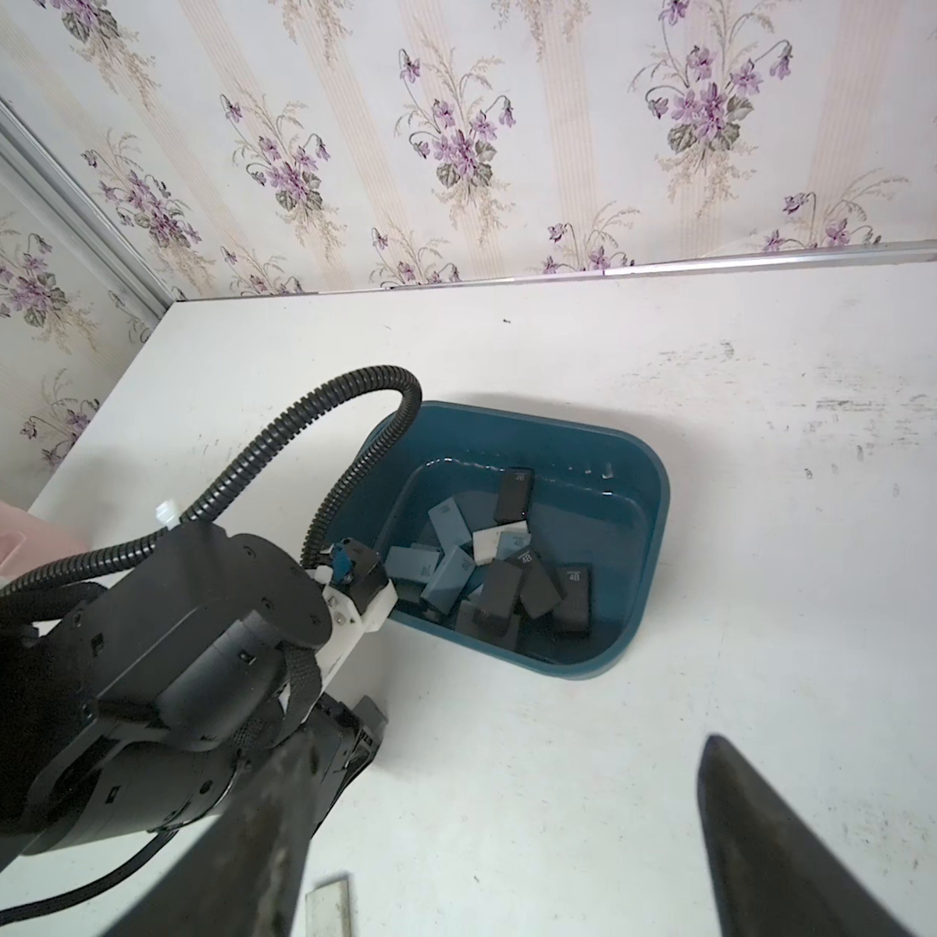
<question>For the next grasp on the black eraser at (536, 590), shift left or shift right?</question>
<answer>right</answer>
<question>Report the distance the black eraser at (536, 590) lies ahead of the fingertips along the gripper's heading. Roughly is fine.</question>
<answer>~0.23 m</answer>
